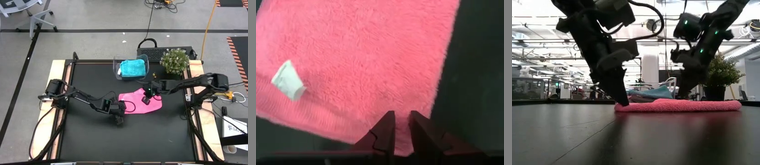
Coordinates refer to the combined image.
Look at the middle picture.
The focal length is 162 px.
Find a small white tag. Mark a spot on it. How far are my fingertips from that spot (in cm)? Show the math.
Where the fingertips would meet: at (403, 119), depth ≈ 11.0 cm
Small white tag: at (289, 82), depth ≈ 11.6 cm
Ahead = object depth - fingertip depth = 11.6 - 11.0 = 0.6 cm
Right of the fingertips ≈ -8.2 cm
Down from the fingertips ≈ -2.5 cm
Straight-line distance = √(ahead² + right² + down²) = √(0.6² + (-8.2)² + (-2.5)²) = 8.6 cm
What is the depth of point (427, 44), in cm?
12.8
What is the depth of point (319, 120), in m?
0.119
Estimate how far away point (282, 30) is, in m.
0.129
